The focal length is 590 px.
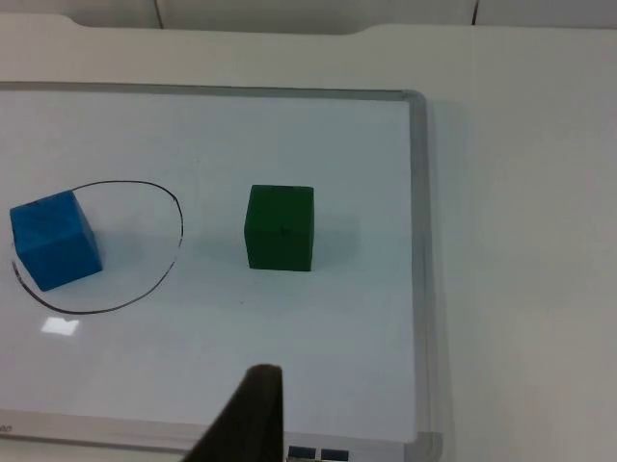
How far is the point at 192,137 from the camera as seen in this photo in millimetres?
577

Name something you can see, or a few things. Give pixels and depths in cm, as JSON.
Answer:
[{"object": "green cube", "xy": [281, 228], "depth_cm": 42.5}, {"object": "blue cube", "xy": [54, 240], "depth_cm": 42.8}]

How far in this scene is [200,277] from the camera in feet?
1.53

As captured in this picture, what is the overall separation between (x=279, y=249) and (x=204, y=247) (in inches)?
3.02

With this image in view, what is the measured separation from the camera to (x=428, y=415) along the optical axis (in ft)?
1.26

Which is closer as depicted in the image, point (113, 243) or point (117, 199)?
point (113, 243)

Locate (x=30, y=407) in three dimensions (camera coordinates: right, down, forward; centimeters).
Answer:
(-18.8, 10.9, 40.3)

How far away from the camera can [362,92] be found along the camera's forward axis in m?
0.61

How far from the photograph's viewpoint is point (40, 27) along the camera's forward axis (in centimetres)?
73.5

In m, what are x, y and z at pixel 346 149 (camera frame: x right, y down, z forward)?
(0.037, -0.093, 0.554)

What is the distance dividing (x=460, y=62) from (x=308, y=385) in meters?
0.42

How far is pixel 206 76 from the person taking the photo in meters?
0.65

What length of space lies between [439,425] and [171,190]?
305mm

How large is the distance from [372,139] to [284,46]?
0.640 ft

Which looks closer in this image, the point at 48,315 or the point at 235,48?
the point at 48,315

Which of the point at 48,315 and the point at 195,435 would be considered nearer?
the point at 195,435

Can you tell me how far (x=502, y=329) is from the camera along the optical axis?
0.43 m

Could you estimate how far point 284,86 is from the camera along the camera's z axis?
63.1 cm
